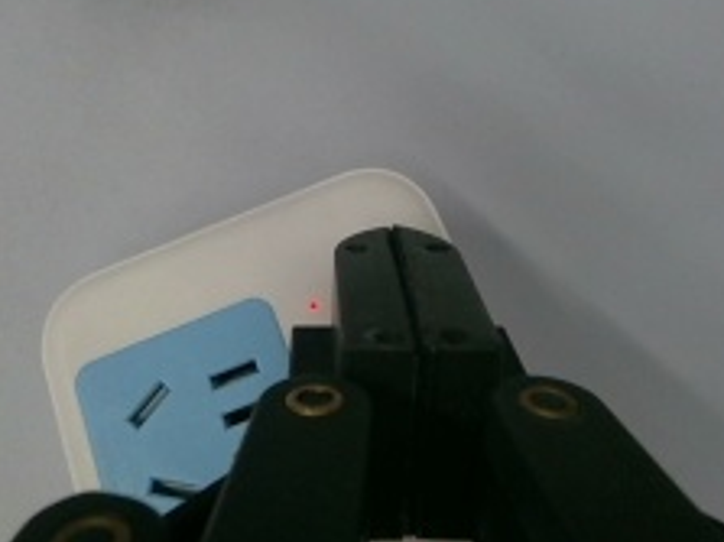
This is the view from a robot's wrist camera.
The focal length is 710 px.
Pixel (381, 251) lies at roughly 10.5 cm from the camera.
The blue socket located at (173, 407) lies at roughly 11.0 cm from the camera.
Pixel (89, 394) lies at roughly 11.1 cm from the camera.
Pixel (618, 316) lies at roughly 13.9 cm from the camera.
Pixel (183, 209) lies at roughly 14.8 cm from the camera.
